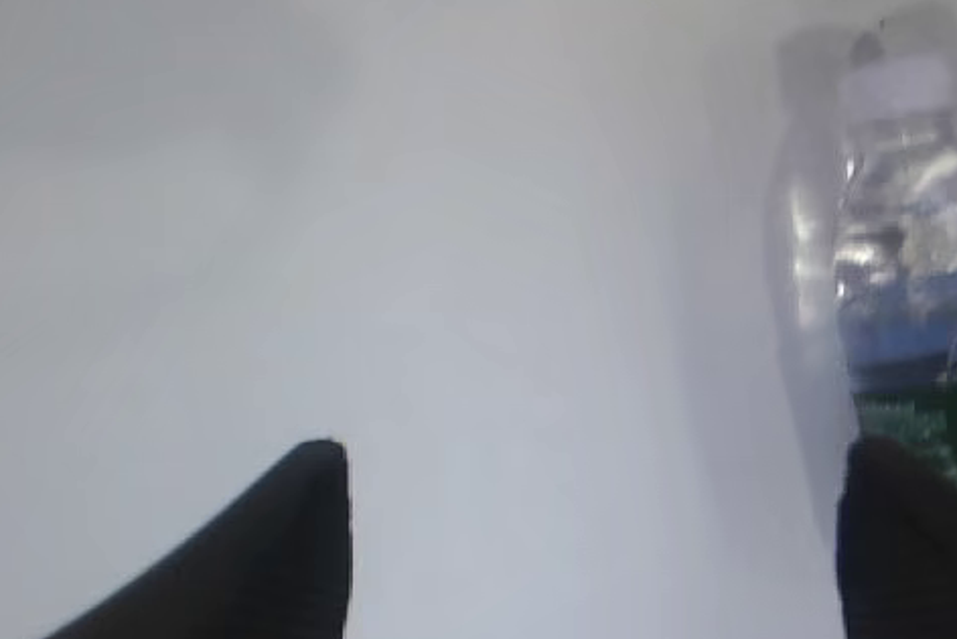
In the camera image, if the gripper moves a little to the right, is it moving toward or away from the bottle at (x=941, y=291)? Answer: toward
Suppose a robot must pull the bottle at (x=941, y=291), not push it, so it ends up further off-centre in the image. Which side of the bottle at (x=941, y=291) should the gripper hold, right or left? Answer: right
